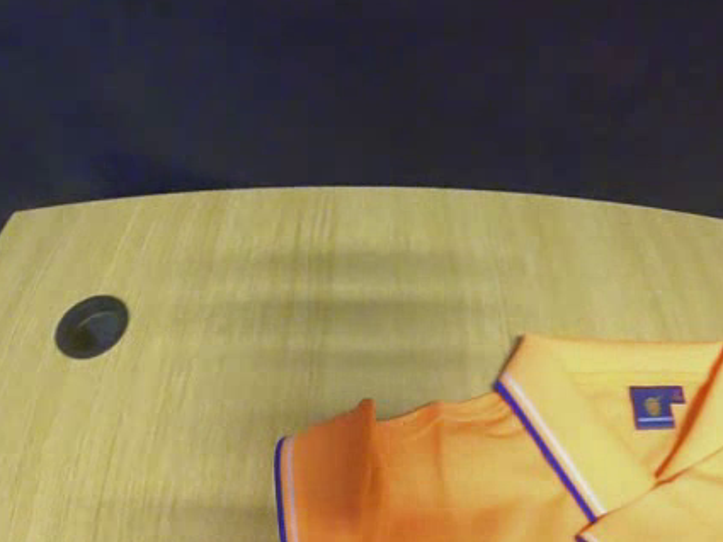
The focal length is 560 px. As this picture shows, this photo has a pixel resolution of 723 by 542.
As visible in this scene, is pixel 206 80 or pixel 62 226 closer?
pixel 206 80

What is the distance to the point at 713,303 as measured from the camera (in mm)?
329

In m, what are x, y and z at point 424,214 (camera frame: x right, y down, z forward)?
(0.047, -0.049, 0.406)

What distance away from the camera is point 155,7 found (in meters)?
0.266

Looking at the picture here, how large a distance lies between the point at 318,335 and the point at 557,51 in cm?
24.3

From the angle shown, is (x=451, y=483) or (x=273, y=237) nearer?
(x=451, y=483)

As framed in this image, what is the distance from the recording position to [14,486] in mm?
253

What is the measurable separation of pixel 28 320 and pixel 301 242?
21.3cm

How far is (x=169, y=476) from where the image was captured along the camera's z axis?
262mm

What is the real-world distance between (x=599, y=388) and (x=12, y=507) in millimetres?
355

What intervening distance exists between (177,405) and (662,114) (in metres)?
0.371

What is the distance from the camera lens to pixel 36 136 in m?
0.349

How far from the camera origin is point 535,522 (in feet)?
0.759

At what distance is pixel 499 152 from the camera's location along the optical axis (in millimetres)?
367

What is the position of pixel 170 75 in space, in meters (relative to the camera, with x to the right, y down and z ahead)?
(-0.116, -0.149, 0.316)

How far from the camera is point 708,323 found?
31.7cm

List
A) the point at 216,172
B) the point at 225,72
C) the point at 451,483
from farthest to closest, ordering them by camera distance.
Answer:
the point at 216,172 > the point at 225,72 > the point at 451,483

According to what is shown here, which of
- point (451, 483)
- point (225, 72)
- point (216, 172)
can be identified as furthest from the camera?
point (216, 172)

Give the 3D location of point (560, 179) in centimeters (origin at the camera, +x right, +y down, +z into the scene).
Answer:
(14.6, -8.4, 38.6)

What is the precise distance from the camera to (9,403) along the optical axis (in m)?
0.296

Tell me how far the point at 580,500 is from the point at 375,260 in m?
0.218

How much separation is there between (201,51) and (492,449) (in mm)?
309
